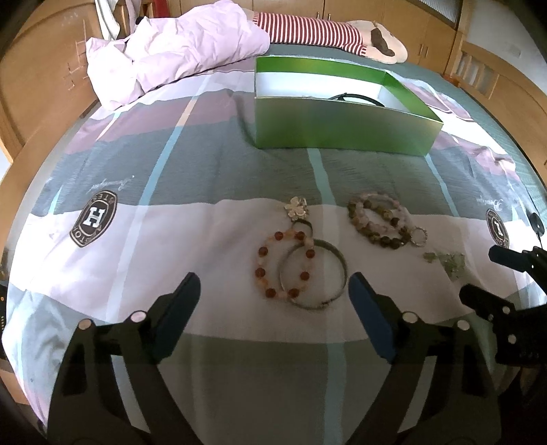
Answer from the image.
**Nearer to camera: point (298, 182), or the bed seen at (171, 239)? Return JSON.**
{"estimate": "bed seen at (171, 239)"}

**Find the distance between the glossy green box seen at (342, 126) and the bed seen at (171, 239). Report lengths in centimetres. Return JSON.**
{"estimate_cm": 22.6}

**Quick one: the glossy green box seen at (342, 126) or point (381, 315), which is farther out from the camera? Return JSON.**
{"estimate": "glossy green box seen at (342, 126)"}

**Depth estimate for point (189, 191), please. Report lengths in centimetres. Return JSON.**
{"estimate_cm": 21.3}

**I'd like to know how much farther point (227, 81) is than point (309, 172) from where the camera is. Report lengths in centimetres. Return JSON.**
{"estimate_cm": 15.4}

